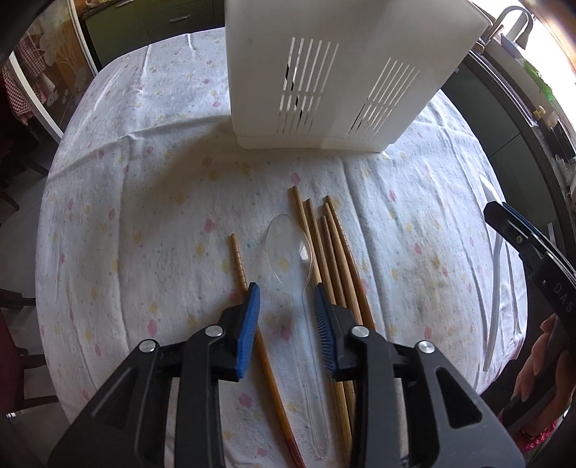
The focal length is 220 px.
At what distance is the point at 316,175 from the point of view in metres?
0.161

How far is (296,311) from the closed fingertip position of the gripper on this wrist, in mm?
14

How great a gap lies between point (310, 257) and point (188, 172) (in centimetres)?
10.8

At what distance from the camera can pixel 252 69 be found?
0.090 meters

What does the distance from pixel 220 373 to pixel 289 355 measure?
0.072 m

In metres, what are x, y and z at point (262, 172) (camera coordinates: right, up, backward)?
(-0.017, 0.046, -0.156)

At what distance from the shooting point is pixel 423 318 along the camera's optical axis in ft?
0.468

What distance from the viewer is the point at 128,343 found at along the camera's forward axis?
109 mm

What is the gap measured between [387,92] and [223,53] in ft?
0.750

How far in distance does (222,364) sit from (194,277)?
0.254ft

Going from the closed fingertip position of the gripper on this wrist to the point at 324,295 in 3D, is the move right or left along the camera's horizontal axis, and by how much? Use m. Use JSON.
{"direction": "right", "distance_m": 0.019}

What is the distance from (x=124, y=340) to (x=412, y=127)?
0.331 m

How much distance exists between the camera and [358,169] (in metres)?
0.168

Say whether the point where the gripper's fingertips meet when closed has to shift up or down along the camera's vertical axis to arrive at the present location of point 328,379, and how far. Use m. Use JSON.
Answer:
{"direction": "down", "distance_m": 0.060}

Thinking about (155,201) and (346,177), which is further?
(346,177)

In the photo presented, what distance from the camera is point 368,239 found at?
0.154 m

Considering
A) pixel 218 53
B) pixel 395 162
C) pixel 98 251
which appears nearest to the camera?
pixel 98 251

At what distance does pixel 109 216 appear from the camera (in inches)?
5.17

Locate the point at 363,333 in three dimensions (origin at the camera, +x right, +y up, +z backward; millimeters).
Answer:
(29, -37, -75)

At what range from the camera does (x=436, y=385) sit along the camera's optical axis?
45mm

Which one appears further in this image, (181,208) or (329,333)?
(181,208)

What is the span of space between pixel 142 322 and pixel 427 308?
0.210 m

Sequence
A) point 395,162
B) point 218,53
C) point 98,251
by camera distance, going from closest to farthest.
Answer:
point 98,251 → point 395,162 → point 218,53

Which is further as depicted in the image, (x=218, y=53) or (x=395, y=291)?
(x=218, y=53)

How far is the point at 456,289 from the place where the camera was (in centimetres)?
15.4

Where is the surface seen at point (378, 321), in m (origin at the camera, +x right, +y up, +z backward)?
(0.065, -0.060, -0.138)

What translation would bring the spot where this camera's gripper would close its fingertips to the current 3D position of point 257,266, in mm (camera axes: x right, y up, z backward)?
(-18, 16, -8)
